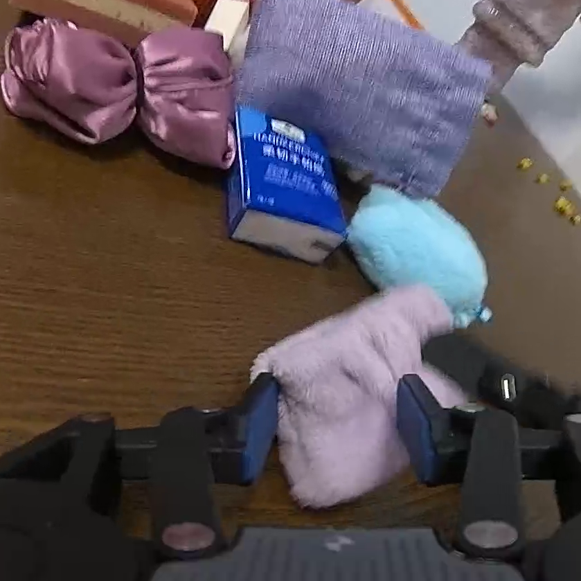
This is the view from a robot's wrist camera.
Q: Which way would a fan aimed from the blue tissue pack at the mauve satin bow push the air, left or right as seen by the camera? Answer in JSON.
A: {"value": "left"}
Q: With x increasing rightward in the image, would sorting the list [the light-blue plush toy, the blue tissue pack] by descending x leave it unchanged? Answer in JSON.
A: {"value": "yes"}
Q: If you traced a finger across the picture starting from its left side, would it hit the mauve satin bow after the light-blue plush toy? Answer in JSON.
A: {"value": "no"}
